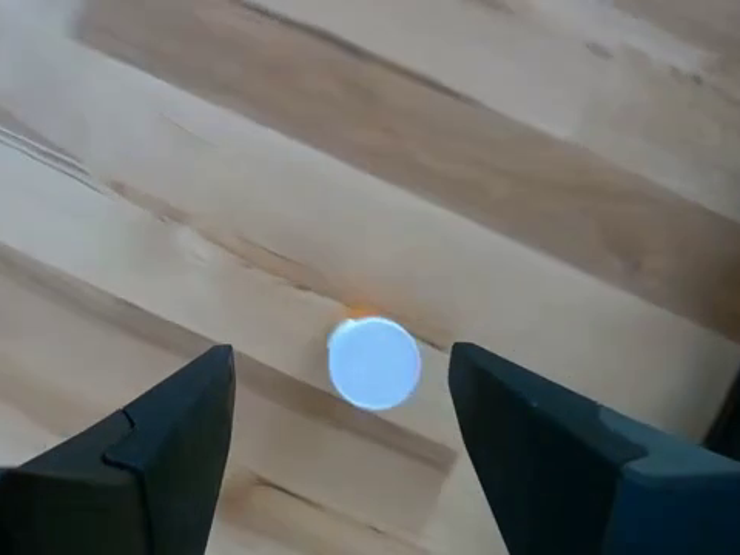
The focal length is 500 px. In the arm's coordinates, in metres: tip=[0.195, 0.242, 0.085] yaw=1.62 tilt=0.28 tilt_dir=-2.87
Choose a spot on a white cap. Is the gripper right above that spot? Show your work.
White cap: pixel (373, 353)
Spot straight below the gripper: (347, 331)
Offset right in the picture ≈ 0.008 m
Offset up in the picture ≈ -0.005 m
Picture right, in the arm's axes = (cos(yaw), sin(yaw)) = (cos(1.62), sin(1.62)) = (-0.049, 0.999)
Picture up, in the arm's axes = (-sin(yaw), cos(yaw)) = (-0.999, -0.049)
Move = offset right × picture right + offset up × picture up = 0.008 × (-0.049, 0.999) + (-0.005) × (-0.999, -0.049) = (0.005, 0.008) m
New position = tip + move = (0.195, 0.242) + (0.005, 0.008) = (0.200, 0.250) m
Distance to move = √(0.005² + 0.008²) = 0.009 m
Lined up (within 0.02 m)? 0.009 < 0.02, so yes
